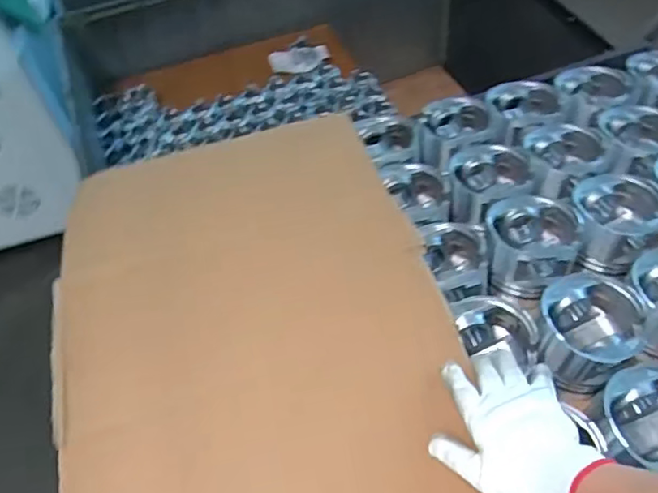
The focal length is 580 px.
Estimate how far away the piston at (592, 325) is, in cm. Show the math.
Endpoints: (592, 272), (592, 393)
Physical size ≈ 13.4 cm
Size in pixels = 393 − 272 = 121 px
Depth = focal length × physical size / size in pixels = 580 × 13.4 / 121 = 64.2 cm
